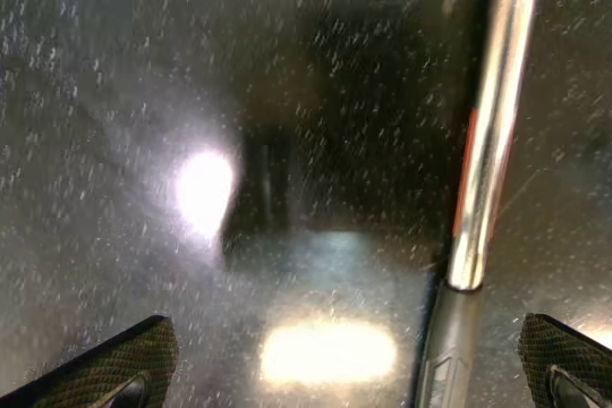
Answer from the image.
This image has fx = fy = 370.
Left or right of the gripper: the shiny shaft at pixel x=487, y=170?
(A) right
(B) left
(A)
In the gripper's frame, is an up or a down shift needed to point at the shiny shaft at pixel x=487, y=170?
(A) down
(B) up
(B)
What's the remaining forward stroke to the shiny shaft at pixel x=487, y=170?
0.7 in
